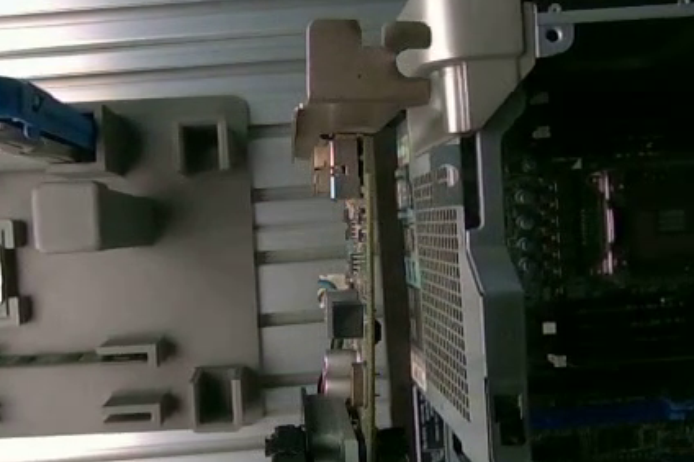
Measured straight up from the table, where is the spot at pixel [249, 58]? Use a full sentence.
Relative to the table, the height of the spot at pixel [249, 58] is 0.0 centimeters.

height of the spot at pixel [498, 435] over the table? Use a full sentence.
Relative to the table, the height of the spot at pixel [498, 435] is 16.6 centimeters.

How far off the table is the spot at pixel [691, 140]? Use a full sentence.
The spot at pixel [691, 140] is 1.7 centimeters above the table.

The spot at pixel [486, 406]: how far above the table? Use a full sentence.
Relative to the table, the height of the spot at pixel [486, 406] is 16.5 centimeters.

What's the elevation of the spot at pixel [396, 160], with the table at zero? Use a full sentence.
Measured up from the table, the spot at pixel [396, 160] is at 2.0 centimeters.

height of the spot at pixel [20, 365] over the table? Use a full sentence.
Measured up from the table, the spot at pixel [20, 365] is at 2.4 centimeters.

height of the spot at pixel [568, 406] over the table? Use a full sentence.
Measured up from the table, the spot at pixel [568, 406] is at 1.7 centimeters.

